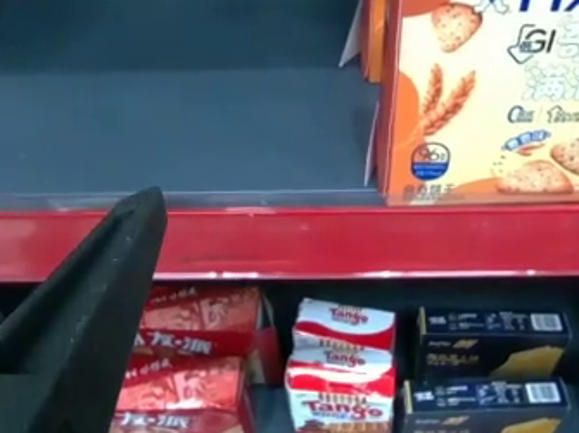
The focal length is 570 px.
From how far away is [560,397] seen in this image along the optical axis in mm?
579

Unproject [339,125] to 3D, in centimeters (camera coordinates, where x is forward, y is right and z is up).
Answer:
(35.9, 3.2, 5.8)

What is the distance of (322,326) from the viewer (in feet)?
1.886

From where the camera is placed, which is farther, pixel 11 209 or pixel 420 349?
pixel 420 349

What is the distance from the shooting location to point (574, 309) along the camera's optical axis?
0.636m

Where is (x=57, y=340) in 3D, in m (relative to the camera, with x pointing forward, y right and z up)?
(0.084, -0.032, -0.018)

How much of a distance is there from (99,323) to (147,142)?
280 mm

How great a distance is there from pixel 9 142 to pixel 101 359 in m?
0.316

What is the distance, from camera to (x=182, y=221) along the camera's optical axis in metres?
0.325

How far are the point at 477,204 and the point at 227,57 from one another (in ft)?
0.721

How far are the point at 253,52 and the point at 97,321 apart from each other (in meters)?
0.361

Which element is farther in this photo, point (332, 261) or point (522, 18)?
point (332, 261)

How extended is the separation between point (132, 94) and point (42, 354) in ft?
1.105

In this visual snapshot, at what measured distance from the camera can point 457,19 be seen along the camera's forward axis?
0.707 ft

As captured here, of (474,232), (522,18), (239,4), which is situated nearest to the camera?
(522,18)

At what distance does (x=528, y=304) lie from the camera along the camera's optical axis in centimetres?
60.6

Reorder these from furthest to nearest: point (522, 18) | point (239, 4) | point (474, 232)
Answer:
1. point (239, 4)
2. point (474, 232)
3. point (522, 18)

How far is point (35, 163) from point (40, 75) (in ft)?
0.311

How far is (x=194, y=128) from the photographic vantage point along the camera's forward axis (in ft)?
1.200

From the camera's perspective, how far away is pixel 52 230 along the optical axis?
1.088ft

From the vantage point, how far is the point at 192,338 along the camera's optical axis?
610mm

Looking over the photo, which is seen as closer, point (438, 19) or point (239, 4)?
point (438, 19)

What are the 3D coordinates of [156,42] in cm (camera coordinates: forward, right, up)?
(43.9, -9.8, 13.1)
